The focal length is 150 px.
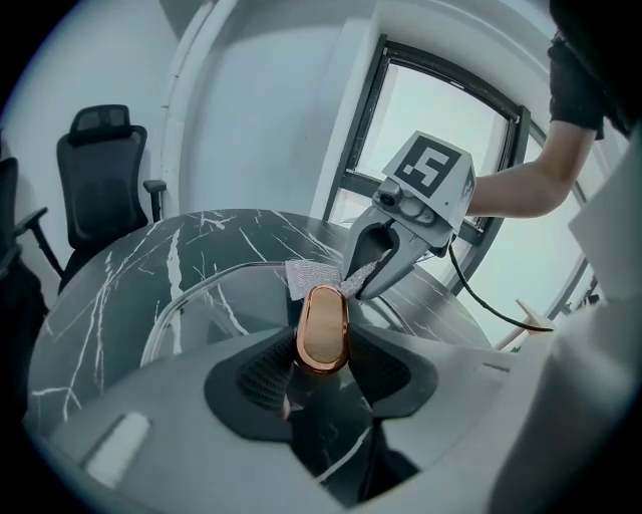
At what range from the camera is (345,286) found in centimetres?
16.5

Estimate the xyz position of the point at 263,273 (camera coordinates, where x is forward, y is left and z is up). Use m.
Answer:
(0.226, 0.090, -0.031)

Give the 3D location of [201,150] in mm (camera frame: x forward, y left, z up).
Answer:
(600, 656, 567)

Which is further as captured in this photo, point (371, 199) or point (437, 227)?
point (371, 199)

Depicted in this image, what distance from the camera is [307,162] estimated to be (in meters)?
0.494

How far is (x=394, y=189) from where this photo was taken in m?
0.145

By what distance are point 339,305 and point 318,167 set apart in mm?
507

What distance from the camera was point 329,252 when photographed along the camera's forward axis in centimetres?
35.4

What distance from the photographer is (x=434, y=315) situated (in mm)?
246

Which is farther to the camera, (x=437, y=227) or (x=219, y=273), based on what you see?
(x=219, y=273)

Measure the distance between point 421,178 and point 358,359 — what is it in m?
0.167

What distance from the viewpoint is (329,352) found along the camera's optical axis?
0.095 metres

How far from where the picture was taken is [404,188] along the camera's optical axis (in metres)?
0.138

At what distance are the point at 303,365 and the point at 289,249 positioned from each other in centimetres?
24.7

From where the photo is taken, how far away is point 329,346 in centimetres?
9.8

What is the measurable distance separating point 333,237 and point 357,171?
0.527 metres

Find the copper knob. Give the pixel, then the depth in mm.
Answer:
[322, 326], 108 mm

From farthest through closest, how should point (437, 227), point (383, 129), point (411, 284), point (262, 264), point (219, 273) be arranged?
1. point (383, 129)
2. point (411, 284)
3. point (262, 264)
4. point (219, 273)
5. point (437, 227)
